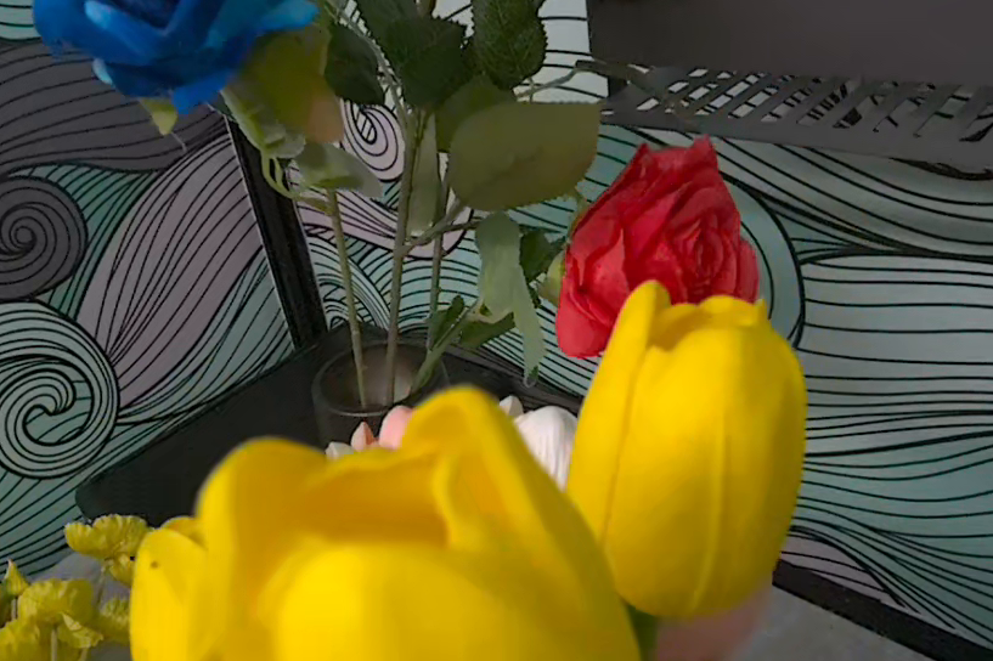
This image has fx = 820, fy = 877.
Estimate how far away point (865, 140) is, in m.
0.28
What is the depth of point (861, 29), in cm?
26.0
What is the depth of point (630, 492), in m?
0.11
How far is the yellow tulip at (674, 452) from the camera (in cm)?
10.8
